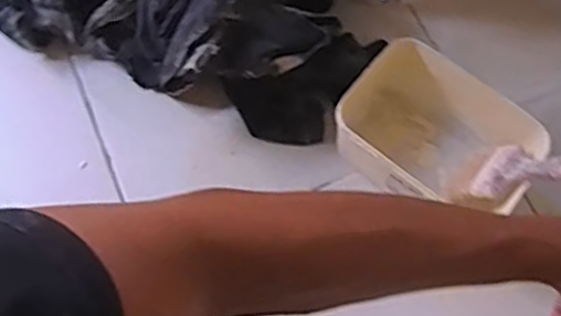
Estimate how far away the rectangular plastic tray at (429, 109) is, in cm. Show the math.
Edges: (385, 46), (547, 155)
Actual span ~ 21.1 cm
Span in pixels = sqrt((547 - 385)**2 + (155 - 46)**2) = 195 px
Focal length ~ 690 px
Depth = focal length * actual span / span in pixels = 690 * 21.1 / 195 = 74.7 cm
